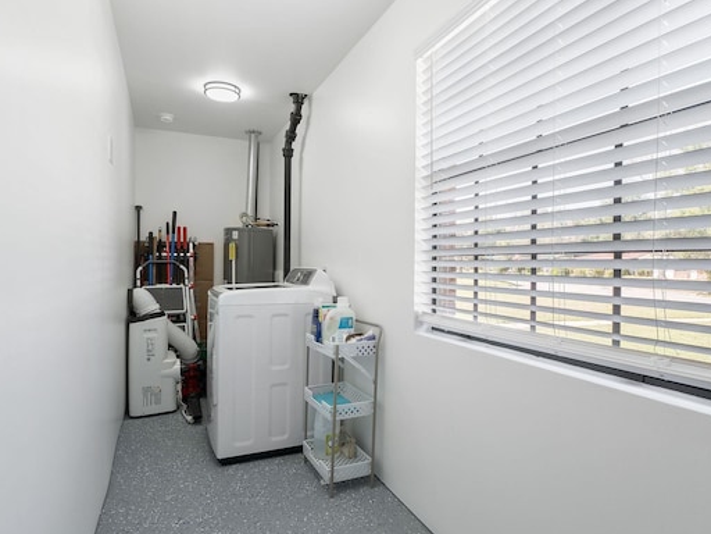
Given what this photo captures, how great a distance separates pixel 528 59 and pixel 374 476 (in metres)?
2.16

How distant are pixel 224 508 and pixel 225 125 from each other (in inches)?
139

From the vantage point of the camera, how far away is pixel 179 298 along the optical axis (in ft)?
14.0

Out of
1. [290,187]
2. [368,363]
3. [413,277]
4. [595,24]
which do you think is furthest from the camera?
[290,187]

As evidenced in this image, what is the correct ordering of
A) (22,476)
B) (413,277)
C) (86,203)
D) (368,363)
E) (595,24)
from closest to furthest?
(22,476) < (595,24) < (86,203) < (413,277) < (368,363)

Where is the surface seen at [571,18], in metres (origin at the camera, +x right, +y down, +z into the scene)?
(0.66, -0.76, 1.34)

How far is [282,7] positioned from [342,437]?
7.95ft

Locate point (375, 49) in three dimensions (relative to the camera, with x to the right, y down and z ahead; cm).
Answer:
(12, -125, 254)

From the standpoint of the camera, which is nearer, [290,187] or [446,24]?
[446,24]

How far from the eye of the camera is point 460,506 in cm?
180

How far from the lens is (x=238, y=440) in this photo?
8.83ft

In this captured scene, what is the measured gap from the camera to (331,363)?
115 inches

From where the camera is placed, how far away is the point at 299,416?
2.87 metres

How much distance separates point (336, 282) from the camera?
3.05 metres

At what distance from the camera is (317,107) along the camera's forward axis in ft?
11.3

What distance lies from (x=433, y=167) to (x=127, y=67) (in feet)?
8.19

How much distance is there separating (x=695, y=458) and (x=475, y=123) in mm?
1288

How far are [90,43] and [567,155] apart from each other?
1.85m

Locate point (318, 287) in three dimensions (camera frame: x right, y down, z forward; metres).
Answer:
(-0.24, 0.13, 2.93)

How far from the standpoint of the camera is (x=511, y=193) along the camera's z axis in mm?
1570

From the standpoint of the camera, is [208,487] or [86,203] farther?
[208,487]

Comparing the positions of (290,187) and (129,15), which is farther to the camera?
(290,187)

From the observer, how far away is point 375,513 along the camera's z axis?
215cm
